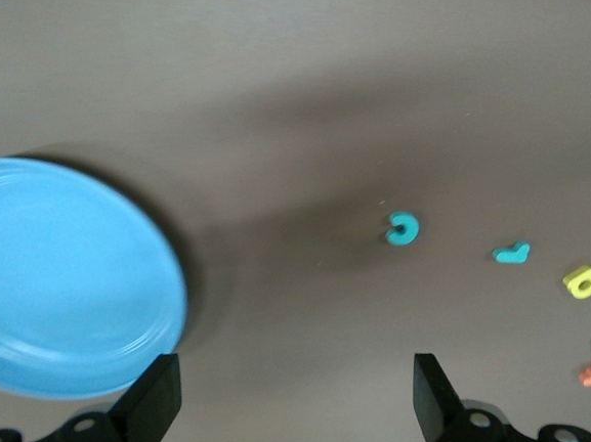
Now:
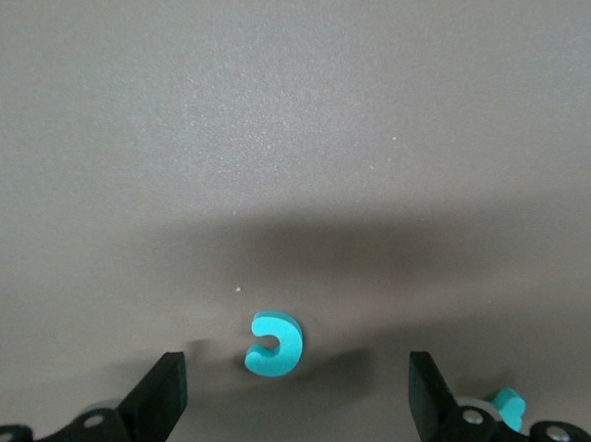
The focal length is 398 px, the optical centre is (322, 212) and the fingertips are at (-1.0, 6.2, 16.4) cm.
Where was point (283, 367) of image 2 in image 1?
[408, 240]
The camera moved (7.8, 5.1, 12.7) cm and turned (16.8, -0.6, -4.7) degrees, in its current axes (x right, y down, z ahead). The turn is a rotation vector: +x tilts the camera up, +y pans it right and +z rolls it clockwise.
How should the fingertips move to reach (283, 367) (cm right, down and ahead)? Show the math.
In image 1: (408, 240)
Lens distortion: small
With the camera's turn undone = (408, 240) rotated by (-16.8, 0.6, 4.7) degrees = (411, 371)
Parallax in x = 411 - 283 = 128 px
Pixels from centre = 411 - 322 = 89 px
Depth = (focal length * move right - pixels from centre * move ahead) / parallax = (398 * 7.8 - 89 * 12.7) / 128 = (3104.4 - 1130.3) / 128 = 1974.1 / 128 = 15.4 cm
Right of the camera = (x - centre x) * depth / focal length = (283 - 322) * 15.4 / 398 = -1.5 cm
Down from the camera = (y - centre y) * depth / focal length = (367 - 212) * 15.4 / 398 = 6.0 cm
Offset = (right, down, depth) - fingertips = (-1.5, 6.0, 15.4) - (-1.0, 6.2, 16.4) = (-0.5, -0.2, -1.0) cm
Would closing now pinch that exact spot? yes
